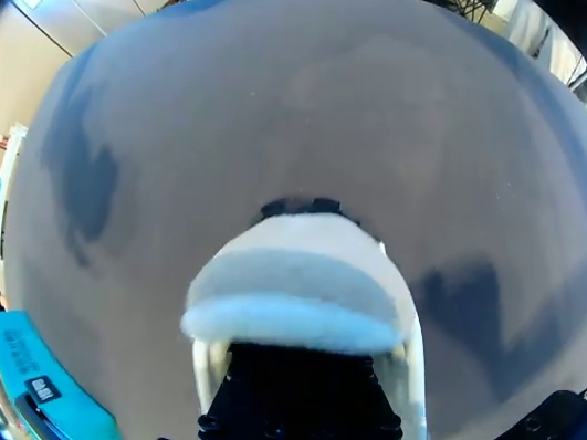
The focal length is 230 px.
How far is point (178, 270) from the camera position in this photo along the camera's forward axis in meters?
0.16

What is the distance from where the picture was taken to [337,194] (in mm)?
154

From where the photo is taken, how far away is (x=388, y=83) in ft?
0.53

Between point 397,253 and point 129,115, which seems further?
point 129,115

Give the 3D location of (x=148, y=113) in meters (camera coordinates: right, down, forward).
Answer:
(-0.151, -0.110, 0.190)

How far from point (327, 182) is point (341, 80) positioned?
9.4 cm

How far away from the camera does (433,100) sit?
6.12 inches

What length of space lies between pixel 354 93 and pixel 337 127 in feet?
0.12

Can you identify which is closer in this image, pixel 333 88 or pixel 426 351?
pixel 426 351

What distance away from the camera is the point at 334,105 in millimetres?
164

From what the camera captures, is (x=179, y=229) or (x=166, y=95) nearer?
(x=179, y=229)

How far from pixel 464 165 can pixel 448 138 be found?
0.99 inches

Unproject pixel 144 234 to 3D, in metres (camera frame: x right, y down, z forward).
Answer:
(-0.127, 0.013, 0.170)

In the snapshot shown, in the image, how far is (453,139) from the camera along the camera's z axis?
149 mm

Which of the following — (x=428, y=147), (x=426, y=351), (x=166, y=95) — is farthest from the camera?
(x=166, y=95)

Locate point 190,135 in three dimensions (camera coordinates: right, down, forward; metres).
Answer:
(-0.088, -0.072, 0.177)

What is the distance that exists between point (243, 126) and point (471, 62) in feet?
0.84

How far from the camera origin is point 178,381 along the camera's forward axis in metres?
0.15

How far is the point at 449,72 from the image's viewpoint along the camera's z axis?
0.517 feet

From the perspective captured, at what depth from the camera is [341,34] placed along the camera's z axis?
177 millimetres

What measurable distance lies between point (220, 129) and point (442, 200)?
180 mm

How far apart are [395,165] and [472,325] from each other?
0.14 meters

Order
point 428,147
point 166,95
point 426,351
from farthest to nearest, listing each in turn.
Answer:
point 166,95 → point 428,147 → point 426,351
